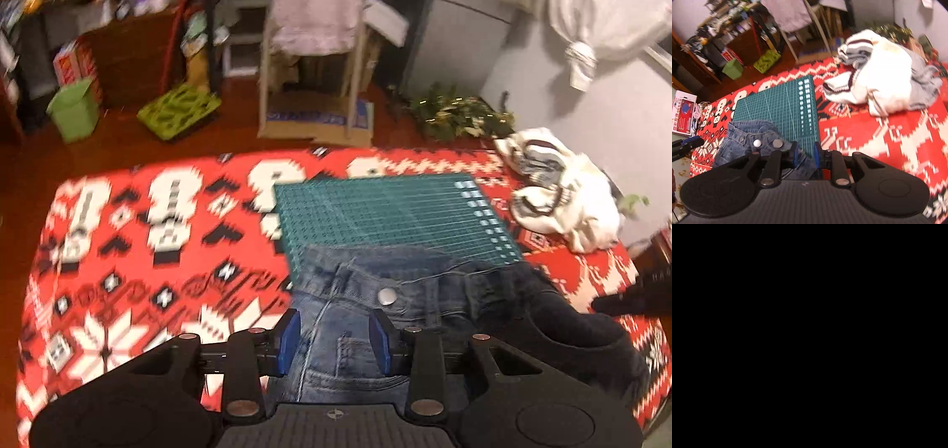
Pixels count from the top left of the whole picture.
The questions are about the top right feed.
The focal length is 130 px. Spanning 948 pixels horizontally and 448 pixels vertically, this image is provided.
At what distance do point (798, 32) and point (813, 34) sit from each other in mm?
181

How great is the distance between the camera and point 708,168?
34.4cm

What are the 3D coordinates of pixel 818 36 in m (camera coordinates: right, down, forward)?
(0.158, -0.909, 1.302)

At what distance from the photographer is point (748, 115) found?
0.383 metres

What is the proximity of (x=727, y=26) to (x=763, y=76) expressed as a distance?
87.3 centimetres

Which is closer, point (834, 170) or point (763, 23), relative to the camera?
point (834, 170)

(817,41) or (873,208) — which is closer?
(873,208)

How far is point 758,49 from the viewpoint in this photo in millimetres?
1392

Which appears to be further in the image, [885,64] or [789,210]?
[885,64]

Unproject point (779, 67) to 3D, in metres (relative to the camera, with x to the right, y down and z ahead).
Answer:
(-0.285, -0.502, 1.309)

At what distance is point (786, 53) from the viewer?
4.590ft

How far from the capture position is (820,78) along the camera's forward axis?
34.9cm

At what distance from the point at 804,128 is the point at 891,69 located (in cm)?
22.0

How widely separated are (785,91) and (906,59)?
326 millimetres

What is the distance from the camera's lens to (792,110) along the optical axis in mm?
327

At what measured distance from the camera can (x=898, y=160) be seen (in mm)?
183

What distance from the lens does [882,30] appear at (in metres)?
0.897

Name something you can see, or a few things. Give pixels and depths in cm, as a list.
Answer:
- jeans (744,141): 31.5 cm
